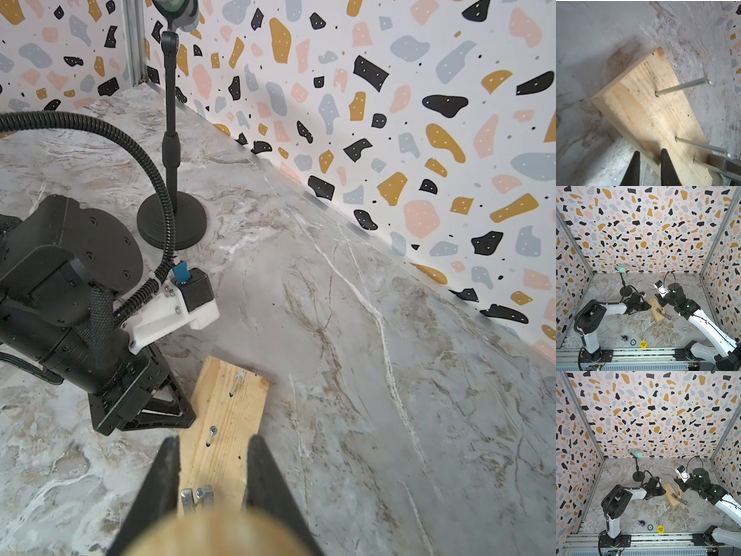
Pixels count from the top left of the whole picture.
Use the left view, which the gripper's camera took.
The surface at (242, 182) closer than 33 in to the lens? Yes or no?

yes

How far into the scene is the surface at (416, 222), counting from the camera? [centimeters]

The surface at (416, 222) sits about 57.3 cm away.

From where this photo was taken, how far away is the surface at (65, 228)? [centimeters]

I'd say 16.0 cm.

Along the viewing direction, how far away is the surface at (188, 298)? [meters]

Its depth is about 0.279 m.

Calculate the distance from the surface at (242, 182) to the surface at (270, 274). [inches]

I'd say 7.8 in.

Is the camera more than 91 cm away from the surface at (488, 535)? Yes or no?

no

